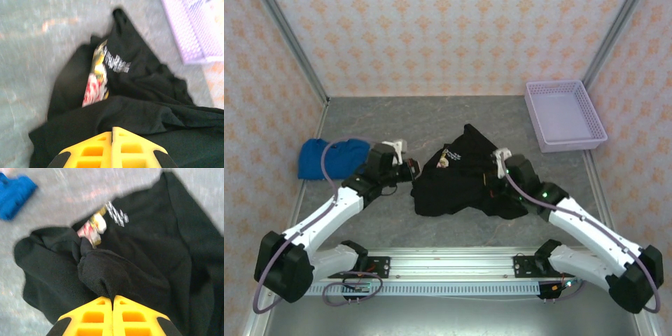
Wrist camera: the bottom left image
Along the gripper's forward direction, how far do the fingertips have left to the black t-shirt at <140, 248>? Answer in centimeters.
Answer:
Something like 16.9 cm.
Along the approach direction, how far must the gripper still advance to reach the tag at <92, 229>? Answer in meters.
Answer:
Estimated 0.223 m.
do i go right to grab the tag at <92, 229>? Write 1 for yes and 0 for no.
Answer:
0
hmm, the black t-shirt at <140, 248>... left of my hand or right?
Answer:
Should be right.
